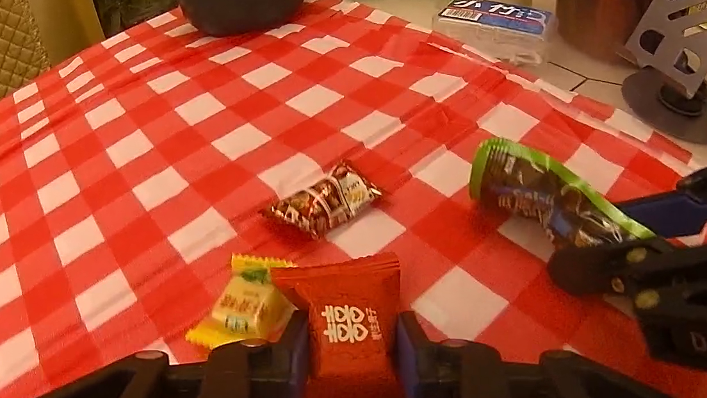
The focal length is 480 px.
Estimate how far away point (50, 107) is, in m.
0.349
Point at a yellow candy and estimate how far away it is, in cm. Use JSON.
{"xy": [244, 304], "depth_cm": 17.8}
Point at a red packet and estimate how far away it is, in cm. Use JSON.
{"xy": [349, 339], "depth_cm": 13.9}
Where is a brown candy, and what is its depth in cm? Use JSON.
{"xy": [324, 205], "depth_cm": 21.0}
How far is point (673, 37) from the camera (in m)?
0.230
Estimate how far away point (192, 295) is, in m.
0.194
